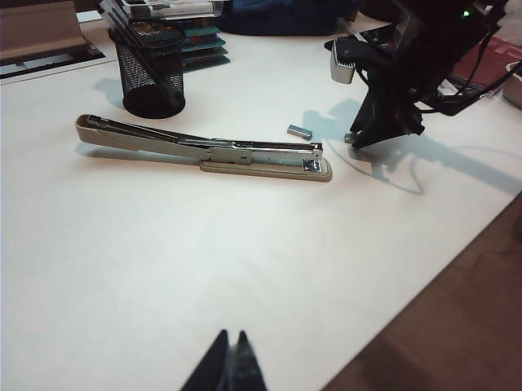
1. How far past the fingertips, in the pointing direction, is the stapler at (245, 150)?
13.2 in.
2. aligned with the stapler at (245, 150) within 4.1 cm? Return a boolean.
false
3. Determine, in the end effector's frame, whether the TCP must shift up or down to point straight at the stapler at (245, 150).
Down.
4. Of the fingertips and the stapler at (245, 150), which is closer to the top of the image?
The stapler at (245, 150).
